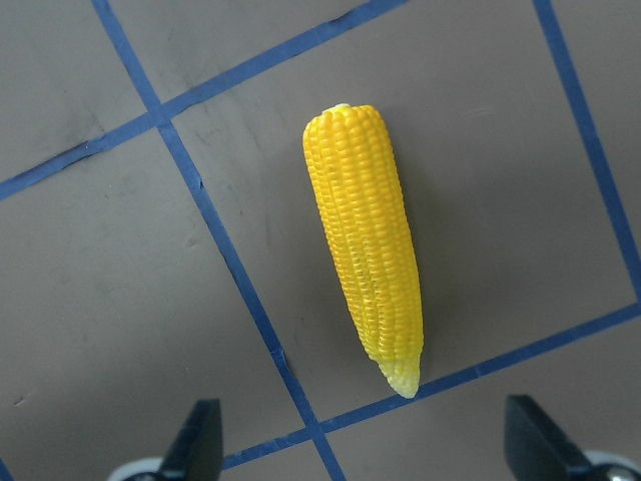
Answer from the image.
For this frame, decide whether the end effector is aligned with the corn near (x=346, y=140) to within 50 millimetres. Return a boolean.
False

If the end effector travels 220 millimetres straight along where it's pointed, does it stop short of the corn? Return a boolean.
False

